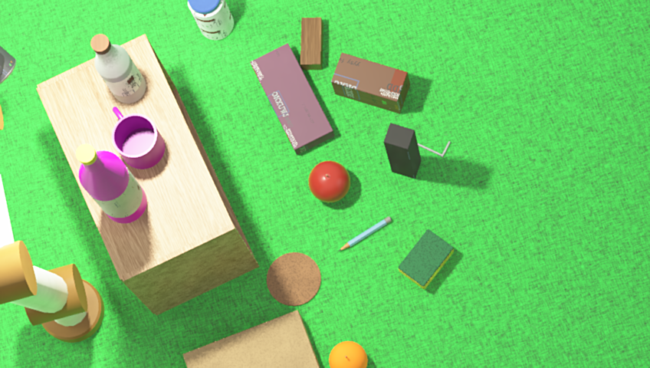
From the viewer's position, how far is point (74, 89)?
3370mm

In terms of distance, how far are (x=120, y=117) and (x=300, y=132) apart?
1.394ft

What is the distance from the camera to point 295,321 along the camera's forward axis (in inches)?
136.49

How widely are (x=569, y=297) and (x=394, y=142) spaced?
1.420 ft

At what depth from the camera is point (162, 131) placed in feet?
10.93

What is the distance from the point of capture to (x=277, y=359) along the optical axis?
3.45m

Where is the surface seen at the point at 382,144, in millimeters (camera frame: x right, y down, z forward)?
(108, -73, 3588)

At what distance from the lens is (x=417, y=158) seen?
3512 mm

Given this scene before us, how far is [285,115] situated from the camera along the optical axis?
11.766 feet

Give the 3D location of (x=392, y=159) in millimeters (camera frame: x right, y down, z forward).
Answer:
(122, -45, 3476)

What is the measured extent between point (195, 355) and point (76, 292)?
0.825 feet

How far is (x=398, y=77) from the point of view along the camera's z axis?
3.54 meters

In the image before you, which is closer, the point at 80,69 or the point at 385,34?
the point at 80,69

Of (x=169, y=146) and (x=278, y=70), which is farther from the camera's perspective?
(x=278, y=70)

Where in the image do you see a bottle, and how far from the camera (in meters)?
(110, 184), 3.103 meters

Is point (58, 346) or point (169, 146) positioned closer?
point (169, 146)

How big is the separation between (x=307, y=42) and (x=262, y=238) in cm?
37.9

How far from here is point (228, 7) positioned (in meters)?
3.62
